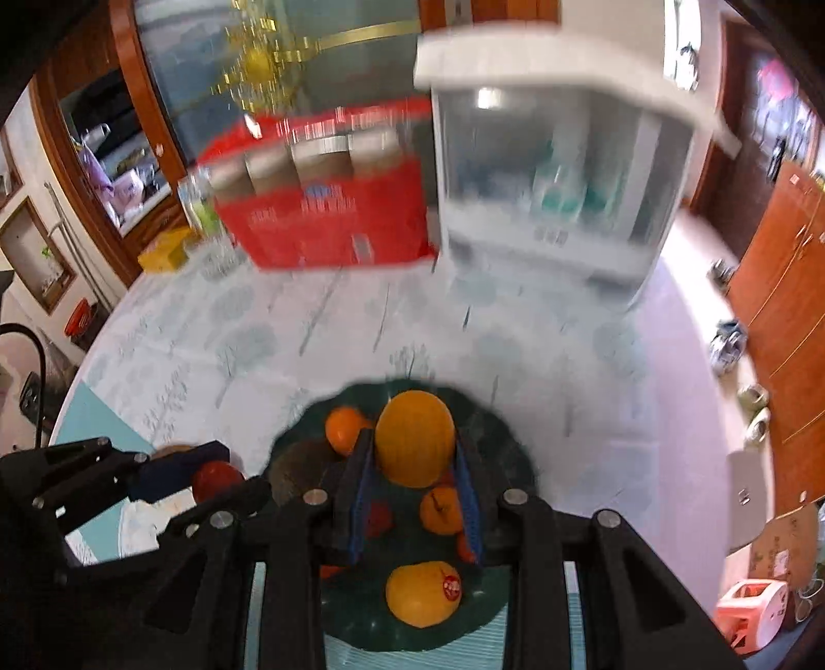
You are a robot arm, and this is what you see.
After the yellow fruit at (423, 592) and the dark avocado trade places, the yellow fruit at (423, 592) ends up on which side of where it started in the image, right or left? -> Left
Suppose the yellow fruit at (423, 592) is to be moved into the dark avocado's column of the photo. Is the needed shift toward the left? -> Yes
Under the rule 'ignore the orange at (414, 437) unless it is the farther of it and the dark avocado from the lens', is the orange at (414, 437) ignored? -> Yes
